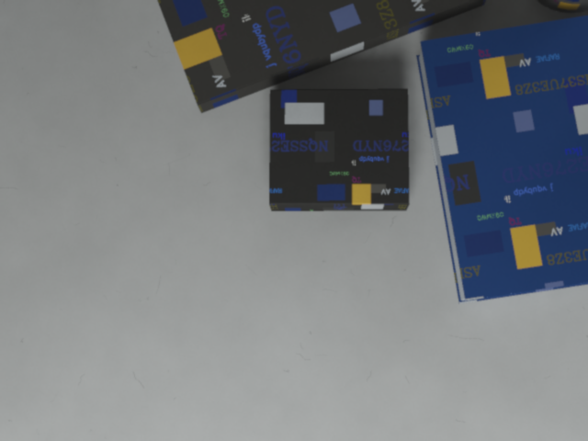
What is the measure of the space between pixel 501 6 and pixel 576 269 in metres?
0.189

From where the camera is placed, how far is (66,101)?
722 mm

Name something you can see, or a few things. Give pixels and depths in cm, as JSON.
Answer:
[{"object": "box", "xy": [339, 150], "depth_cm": 68.1}]

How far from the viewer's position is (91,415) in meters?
0.691

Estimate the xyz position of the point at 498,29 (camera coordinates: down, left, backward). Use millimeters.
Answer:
(-124, -133, -687)

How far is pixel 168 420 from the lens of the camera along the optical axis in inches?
27.11

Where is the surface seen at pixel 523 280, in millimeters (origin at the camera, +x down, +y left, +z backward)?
(38, -144, -663)

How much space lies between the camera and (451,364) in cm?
68.8

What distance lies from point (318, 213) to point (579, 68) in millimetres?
193

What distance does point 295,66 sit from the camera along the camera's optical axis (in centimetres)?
69.8

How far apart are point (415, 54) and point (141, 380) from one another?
0.935 feet

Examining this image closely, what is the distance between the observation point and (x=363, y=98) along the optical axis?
68.5 centimetres

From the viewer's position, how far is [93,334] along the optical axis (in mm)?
698

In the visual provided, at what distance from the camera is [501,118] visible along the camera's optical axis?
2.225 ft
